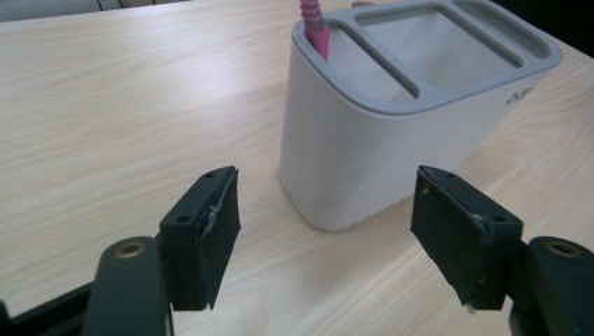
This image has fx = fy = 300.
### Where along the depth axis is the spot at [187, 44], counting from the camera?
312 millimetres

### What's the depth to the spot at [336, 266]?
191 millimetres

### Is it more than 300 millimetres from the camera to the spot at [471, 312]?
No

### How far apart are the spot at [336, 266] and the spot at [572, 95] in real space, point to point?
387 millimetres

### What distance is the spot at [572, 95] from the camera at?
367 millimetres

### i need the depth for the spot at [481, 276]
69 millimetres

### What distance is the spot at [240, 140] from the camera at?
243 millimetres

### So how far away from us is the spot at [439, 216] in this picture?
84 millimetres

